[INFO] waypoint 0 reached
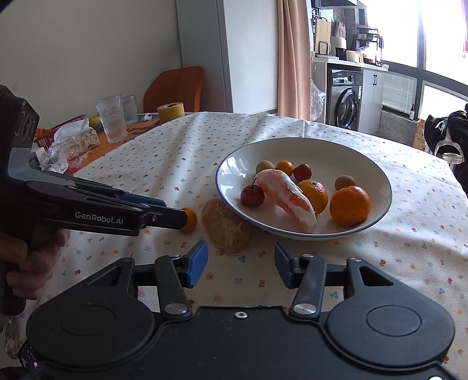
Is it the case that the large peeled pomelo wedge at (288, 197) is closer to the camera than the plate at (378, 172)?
yes
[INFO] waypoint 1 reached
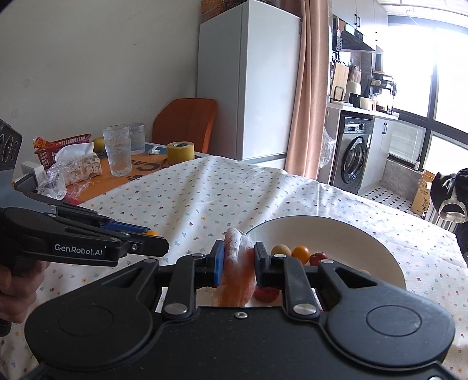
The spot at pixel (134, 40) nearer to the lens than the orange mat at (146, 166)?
no
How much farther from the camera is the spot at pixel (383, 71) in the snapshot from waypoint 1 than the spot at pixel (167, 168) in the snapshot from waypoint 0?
166 centimetres
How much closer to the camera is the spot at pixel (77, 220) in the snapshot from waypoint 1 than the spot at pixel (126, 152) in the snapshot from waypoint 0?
28 centimetres
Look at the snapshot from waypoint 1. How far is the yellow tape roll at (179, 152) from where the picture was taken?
59 centimetres
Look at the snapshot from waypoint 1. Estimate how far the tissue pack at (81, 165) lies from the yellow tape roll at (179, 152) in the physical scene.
28 centimetres
